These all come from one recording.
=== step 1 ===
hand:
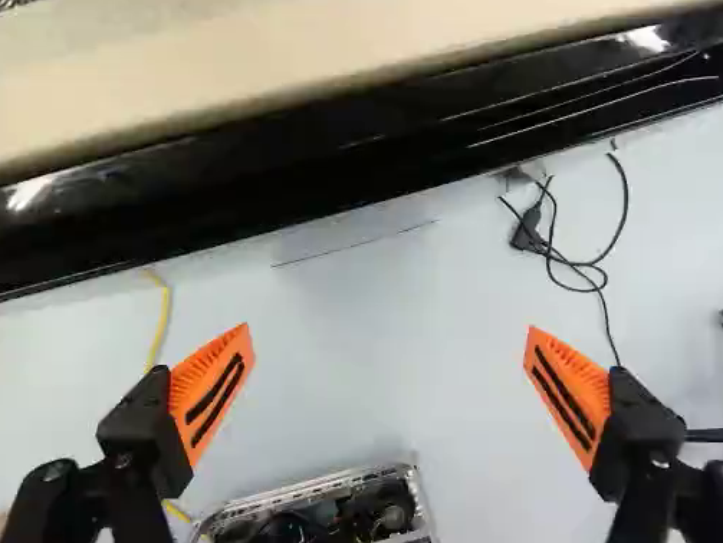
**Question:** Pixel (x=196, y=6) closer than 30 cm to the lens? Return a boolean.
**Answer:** True

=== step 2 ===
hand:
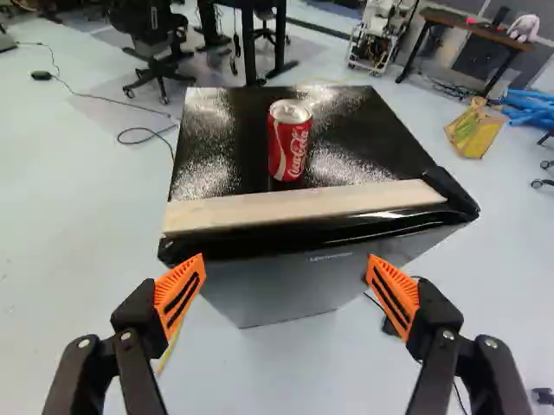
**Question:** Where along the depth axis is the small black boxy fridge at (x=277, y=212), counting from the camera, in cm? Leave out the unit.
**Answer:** 29.9

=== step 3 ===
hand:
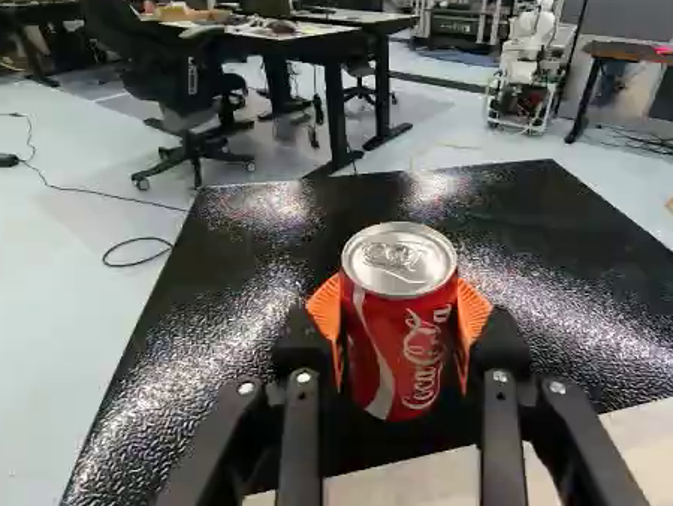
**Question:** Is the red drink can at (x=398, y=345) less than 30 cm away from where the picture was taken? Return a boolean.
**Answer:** True

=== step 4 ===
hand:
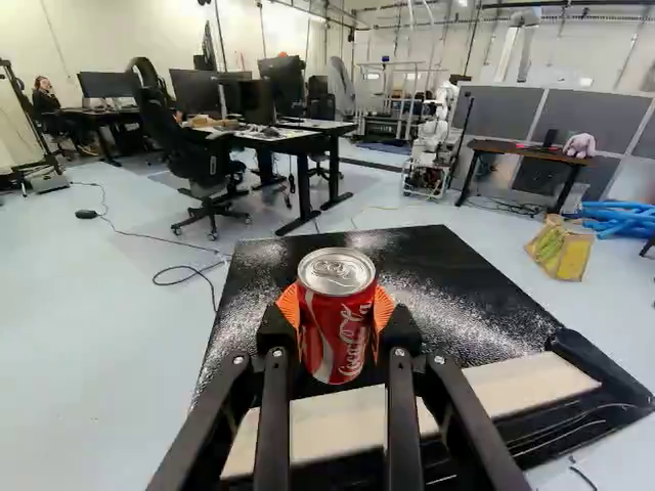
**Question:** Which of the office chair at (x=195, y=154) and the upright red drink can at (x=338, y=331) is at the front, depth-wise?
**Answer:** upright red drink can

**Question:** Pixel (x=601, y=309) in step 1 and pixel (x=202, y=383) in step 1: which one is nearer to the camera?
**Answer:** pixel (x=202, y=383) in step 1

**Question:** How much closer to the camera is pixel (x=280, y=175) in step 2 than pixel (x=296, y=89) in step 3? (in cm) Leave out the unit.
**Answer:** 335.6

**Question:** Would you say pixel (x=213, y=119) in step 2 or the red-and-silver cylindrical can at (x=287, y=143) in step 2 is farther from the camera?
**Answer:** pixel (x=213, y=119) in step 2

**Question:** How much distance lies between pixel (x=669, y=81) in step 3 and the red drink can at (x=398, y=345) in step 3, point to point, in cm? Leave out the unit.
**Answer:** 342.3

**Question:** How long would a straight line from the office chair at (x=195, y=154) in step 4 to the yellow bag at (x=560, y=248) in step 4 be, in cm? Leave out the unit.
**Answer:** 261.4

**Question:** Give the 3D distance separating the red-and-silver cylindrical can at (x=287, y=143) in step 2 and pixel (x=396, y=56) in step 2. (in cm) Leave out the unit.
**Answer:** 349.9

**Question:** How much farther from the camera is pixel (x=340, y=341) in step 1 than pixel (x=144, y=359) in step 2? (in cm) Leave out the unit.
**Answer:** 83.7

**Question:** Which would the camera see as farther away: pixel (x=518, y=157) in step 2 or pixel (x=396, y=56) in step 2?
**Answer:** pixel (x=396, y=56) in step 2

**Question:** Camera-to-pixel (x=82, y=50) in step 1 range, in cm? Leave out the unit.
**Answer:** 11.8

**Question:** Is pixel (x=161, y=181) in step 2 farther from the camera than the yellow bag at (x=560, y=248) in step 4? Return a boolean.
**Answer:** False

